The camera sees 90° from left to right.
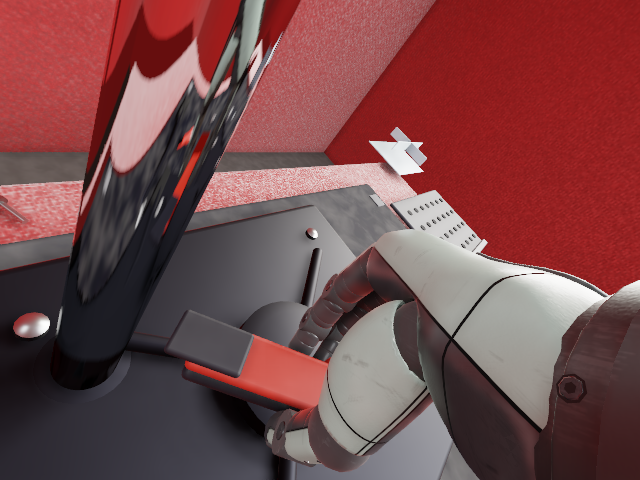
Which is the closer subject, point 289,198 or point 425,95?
point 289,198

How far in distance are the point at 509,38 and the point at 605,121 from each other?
0.645m

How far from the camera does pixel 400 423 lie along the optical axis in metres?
0.089

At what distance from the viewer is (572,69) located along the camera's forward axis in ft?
5.241

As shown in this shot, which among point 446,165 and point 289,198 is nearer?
point 289,198

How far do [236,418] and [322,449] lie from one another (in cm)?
21.4

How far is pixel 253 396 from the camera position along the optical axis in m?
0.159

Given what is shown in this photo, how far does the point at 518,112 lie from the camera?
1762 mm

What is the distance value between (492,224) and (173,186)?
2.151 m

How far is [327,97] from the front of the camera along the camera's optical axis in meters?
1.986

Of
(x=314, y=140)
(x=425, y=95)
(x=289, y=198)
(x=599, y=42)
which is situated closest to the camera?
(x=289, y=198)

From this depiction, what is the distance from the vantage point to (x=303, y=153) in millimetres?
2338

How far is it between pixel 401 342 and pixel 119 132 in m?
0.102

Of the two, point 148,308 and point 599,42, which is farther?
point 599,42

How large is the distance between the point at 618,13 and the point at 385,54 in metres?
1.102

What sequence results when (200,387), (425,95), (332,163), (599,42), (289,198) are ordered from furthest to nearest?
(332,163) > (425,95) > (599,42) > (289,198) > (200,387)

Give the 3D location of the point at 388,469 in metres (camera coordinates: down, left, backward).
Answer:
(0.237, -0.071, -0.331)

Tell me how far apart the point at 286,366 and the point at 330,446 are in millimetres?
67

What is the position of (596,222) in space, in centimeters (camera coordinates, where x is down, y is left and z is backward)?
(-9.1, -144.0, -167.0)

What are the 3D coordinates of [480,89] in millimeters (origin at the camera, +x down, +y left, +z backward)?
(-865, -922, -1843)

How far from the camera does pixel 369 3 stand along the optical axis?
1570 mm

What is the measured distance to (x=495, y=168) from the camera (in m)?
1.884

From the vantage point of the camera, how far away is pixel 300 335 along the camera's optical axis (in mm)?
180
